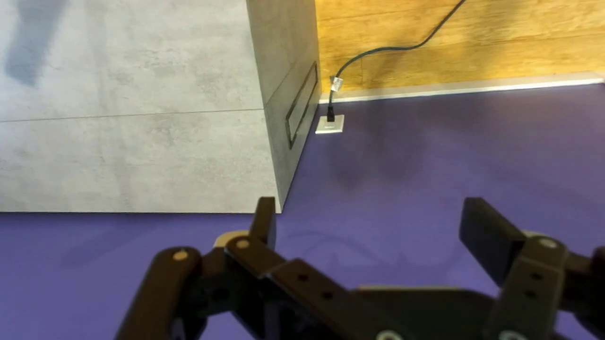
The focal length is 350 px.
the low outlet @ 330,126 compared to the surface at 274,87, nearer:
surface at 274,87
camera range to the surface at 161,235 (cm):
68.0
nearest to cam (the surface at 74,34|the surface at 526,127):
surface at 74,34
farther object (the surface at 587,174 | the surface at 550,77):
surface at 550,77
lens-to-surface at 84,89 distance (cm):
60.2
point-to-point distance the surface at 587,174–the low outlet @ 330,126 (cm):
63.2
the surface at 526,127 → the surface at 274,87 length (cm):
70.2
